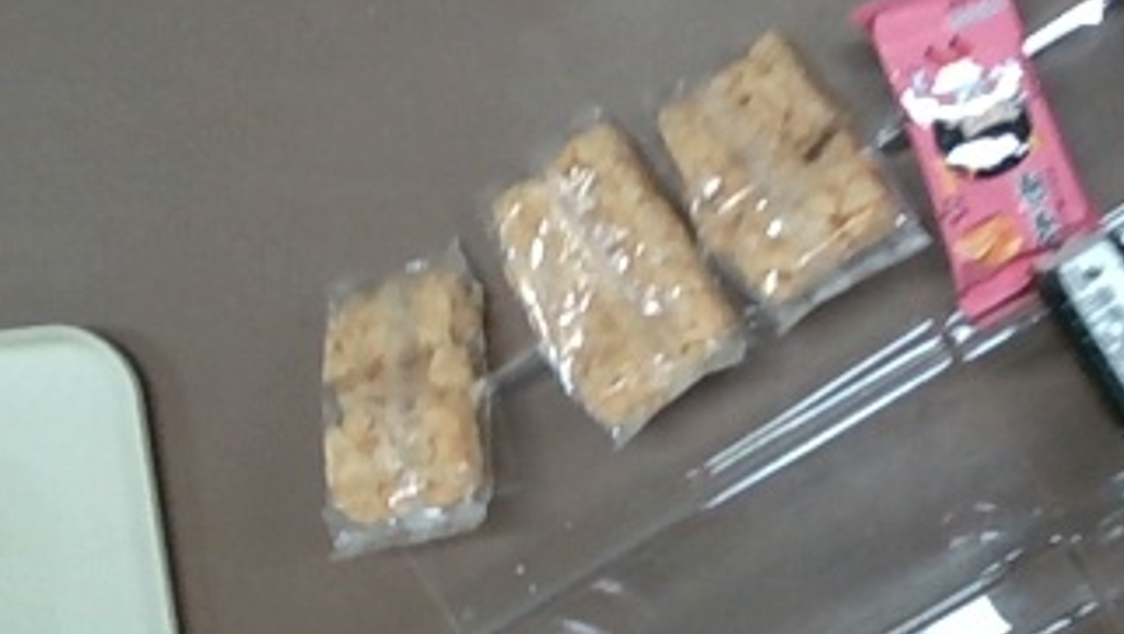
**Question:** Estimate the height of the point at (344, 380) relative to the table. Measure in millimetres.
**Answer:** 37

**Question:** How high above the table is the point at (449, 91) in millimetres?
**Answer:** 0

